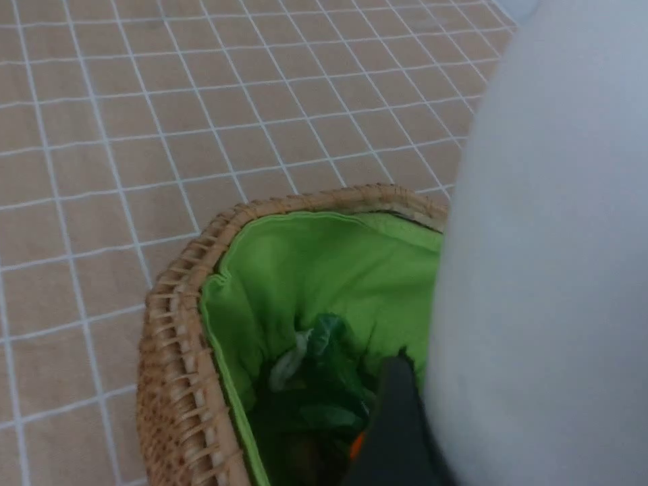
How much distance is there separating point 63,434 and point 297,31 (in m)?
0.462

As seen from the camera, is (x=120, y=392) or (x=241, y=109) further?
(x=241, y=109)

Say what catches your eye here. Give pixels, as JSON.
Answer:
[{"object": "radish", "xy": [590, 269]}]

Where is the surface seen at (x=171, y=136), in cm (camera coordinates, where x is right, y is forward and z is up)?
(-12.4, 50.1, 8.7)

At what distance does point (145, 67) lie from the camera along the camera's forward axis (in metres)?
0.551

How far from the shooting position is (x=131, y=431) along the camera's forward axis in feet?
1.102

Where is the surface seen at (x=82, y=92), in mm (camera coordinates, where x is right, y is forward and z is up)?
(-200, 512, 125)

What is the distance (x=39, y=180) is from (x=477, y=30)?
20.17 inches

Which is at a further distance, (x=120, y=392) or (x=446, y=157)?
(x=446, y=157)

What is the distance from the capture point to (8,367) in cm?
34.5

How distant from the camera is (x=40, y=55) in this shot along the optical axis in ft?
1.747

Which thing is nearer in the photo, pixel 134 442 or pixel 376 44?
pixel 134 442

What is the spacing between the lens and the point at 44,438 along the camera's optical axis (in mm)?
324

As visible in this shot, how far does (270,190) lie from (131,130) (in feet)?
0.403

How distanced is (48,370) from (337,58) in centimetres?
41.3

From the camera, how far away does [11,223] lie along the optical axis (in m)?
0.412

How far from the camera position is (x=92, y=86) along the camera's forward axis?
20.48 inches

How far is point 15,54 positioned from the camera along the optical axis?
0.526 metres
